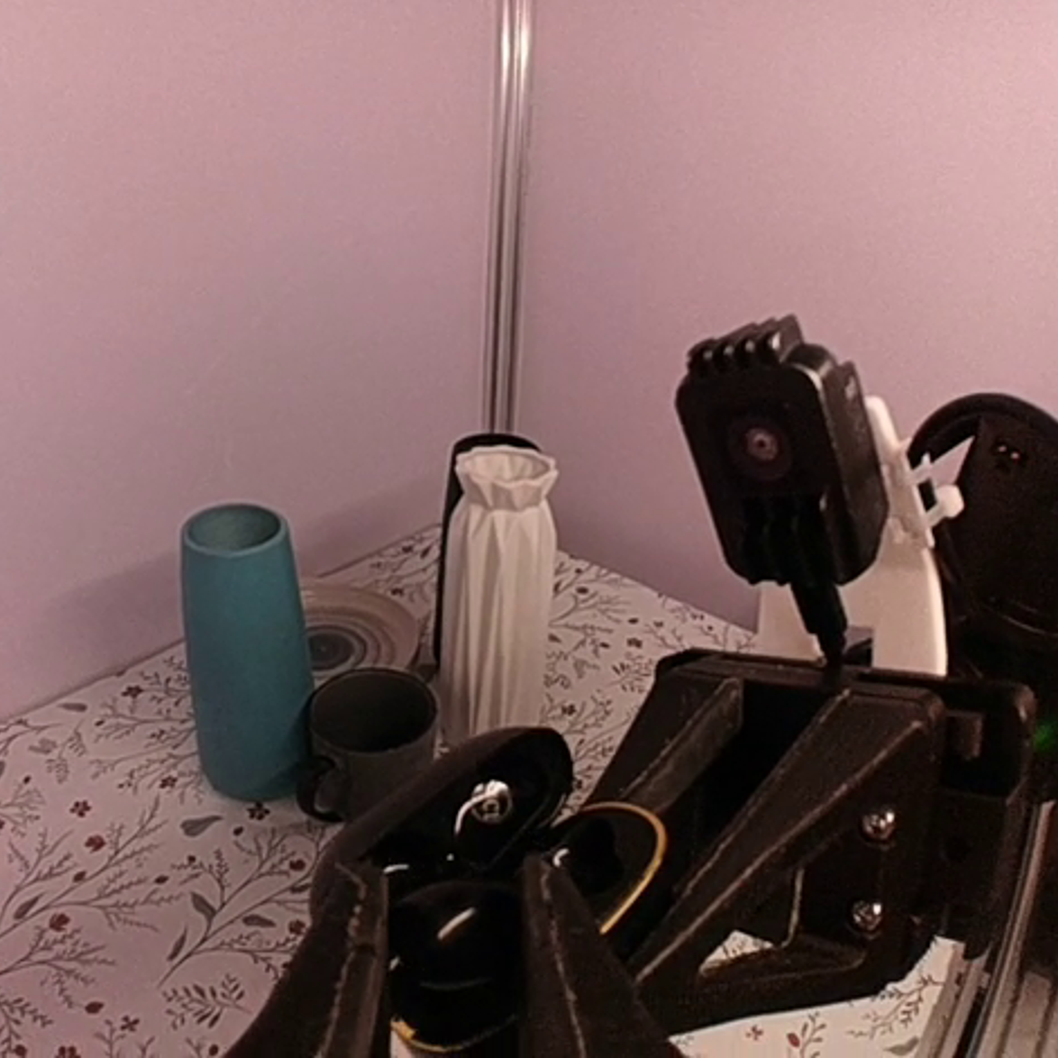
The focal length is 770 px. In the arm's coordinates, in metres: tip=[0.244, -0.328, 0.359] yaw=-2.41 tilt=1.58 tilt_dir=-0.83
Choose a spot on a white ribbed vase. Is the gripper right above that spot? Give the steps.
White ribbed vase: pixel (502, 524)
Where the gripper would land: (455, 904)
Gap right in the picture ≈ 0.037 m
Gap up in the picture ≈ 0.394 m
Picture right, in the arm's axes = (cos(yaw), sin(yaw)) = (cos(-2.41), sin(-2.41)) = (-0.744, -0.668)
Picture up, in the arm's axes = (-sin(yaw), cos(yaw)) = (0.668, -0.744)
Move = gap right × picture right + gap up × picture up = 0.037 × (-0.744, -0.668) + 0.394 × (0.668, -0.744) = (0.236, -0.318) m
Target = tip + move = (0.244, -0.328) + (0.236, -0.318) = (0.480, -0.646) m
Distance to move = √(0.236² + (-0.318)²) = 0.396 m
Lined up (within 0.02 m)? 0.396 ≥ 0.02, so no
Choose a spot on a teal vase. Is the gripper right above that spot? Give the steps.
Teal vase: pixel (248, 659)
Where the gripper would land: (455, 904)
Gap right in the picture ≈ -0.124 m
Gap up in the picture ≈ 0.330 m
Picture right, in the arm's axes = (cos(yaw), sin(yaw)) = (cos(-2.41), sin(-2.41)) = (-0.744, -0.668)
Picture up, in the arm's axes = (-sin(yaw), cos(yaw)) = (0.668, -0.744)
Move = gap right × picture right + gap up × picture up = -0.124 × (-0.744, -0.668) + 0.330 × (0.668, -0.744) = (0.313, -0.163) m
Target = tip + move = (0.244, -0.328) + (0.313, -0.163) = (0.557, -0.491) m
Distance to move = √(0.313² + (-0.163)²) = 0.353 m
Lined up (within 0.02 m)? 0.353 ≥ 0.02, so no
